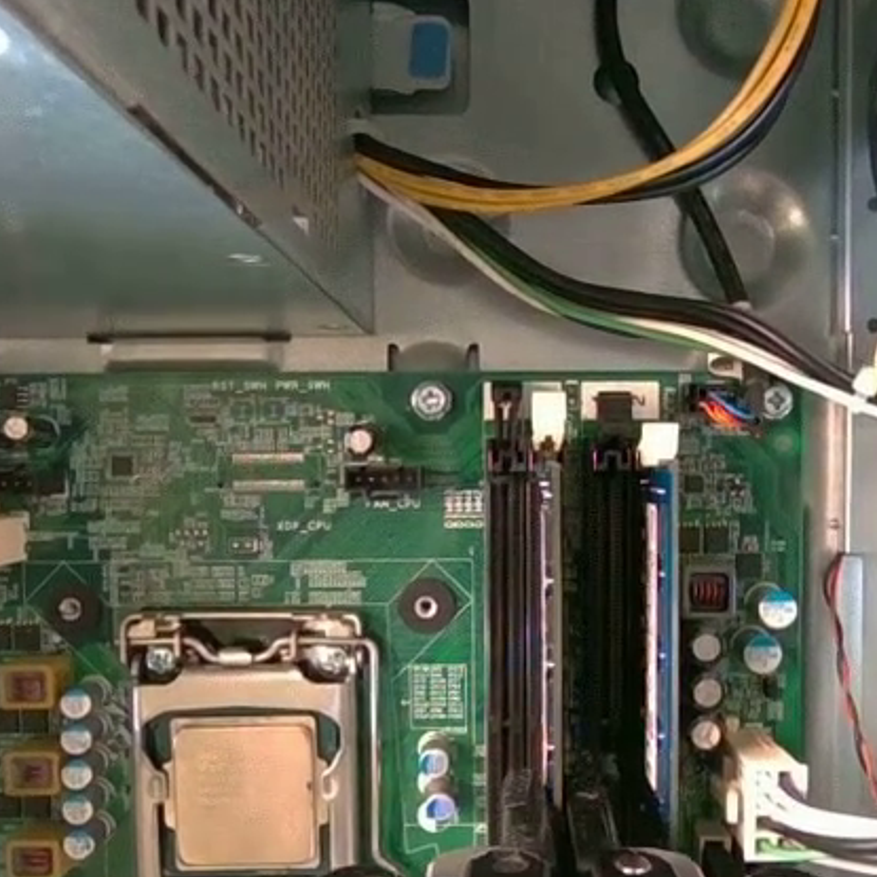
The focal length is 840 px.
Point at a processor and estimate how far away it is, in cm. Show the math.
Pixel: (248, 789)
Edge pixels: (243, 719), (243, 871)
Size in the image = 871 - 719 = 152 px
Real size ≈ 3.2 cm
Distance from the camera = focal length * real size / size in the image = 840 * 3.2 / 152 = 17.7 cm
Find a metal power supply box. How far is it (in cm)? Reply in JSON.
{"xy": [106, 153], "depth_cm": 6.8}
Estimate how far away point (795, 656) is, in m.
0.175
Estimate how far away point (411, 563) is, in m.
0.177
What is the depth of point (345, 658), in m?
0.176
